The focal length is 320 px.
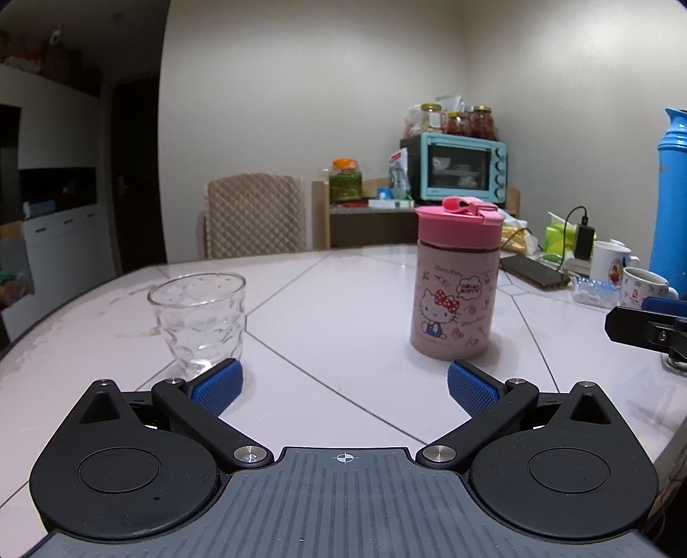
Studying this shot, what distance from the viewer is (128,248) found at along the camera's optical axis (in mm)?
2615

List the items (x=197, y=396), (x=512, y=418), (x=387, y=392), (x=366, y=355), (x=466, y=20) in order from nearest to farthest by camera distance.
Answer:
(x=512, y=418), (x=197, y=396), (x=387, y=392), (x=366, y=355), (x=466, y=20)

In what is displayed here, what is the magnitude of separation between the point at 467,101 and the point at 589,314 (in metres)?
1.514

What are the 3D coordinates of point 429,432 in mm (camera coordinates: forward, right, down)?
(214, 61, 109)

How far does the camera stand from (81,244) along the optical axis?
6.600ft

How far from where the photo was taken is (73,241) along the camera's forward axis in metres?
1.896

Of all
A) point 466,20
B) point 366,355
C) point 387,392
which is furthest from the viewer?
point 466,20

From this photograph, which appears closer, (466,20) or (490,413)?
(490,413)

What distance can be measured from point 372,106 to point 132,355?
1.476 meters

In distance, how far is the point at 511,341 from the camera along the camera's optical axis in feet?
1.090

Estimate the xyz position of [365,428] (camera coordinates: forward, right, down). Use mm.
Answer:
(222, 14, 107)

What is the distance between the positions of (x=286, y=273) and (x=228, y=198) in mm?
829

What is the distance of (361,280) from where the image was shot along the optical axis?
1.806 ft

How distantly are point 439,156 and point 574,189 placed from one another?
1.920ft

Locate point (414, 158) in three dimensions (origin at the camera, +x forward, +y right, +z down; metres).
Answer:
(1.275, 0.288, -0.531)

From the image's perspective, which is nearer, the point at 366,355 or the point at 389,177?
the point at 366,355

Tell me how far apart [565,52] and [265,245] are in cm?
151.9

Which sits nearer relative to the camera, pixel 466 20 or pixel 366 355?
pixel 366 355

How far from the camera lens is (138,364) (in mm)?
287

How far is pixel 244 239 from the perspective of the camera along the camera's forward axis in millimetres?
1300

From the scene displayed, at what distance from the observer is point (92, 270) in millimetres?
2169

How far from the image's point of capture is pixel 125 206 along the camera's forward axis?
8.187ft

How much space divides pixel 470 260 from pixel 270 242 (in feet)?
3.790
